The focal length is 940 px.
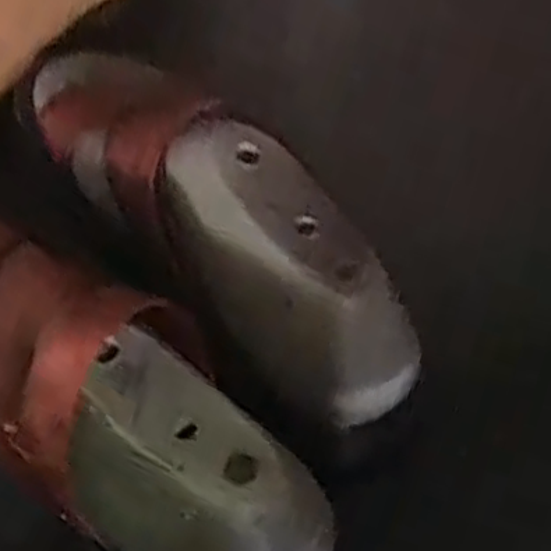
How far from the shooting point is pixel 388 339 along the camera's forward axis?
0.374 metres

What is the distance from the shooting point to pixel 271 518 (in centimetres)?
32.0

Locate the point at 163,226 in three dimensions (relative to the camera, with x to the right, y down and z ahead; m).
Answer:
(-0.050, -0.022, 0.422)

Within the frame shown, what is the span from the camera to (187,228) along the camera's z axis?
0.410 metres

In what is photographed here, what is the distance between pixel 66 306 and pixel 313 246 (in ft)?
0.331

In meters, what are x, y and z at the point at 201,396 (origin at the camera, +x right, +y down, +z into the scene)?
(-0.027, 0.044, 0.337)

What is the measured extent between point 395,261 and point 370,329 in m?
0.472

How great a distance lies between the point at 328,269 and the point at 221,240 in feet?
0.180

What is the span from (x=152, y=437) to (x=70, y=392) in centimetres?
3.3

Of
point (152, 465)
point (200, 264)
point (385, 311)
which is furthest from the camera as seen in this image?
point (200, 264)

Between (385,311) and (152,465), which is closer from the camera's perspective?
(152,465)

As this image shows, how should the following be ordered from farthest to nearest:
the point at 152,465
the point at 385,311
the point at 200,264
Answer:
the point at 200,264, the point at 385,311, the point at 152,465

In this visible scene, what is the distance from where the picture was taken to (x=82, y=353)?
1.088 feet

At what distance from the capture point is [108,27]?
0.583 metres

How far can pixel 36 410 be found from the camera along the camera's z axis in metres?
0.338

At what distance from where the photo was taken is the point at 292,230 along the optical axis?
38.2 centimetres

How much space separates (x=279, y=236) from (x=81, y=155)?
0.489 feet

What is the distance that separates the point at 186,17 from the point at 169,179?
42.3cm

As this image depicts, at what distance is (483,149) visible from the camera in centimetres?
96.3

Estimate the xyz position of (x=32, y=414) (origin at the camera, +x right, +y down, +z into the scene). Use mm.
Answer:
(-90, 52, 340)

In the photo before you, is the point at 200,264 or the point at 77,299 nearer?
the point at 77,299

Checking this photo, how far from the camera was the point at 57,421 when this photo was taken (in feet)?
1.098
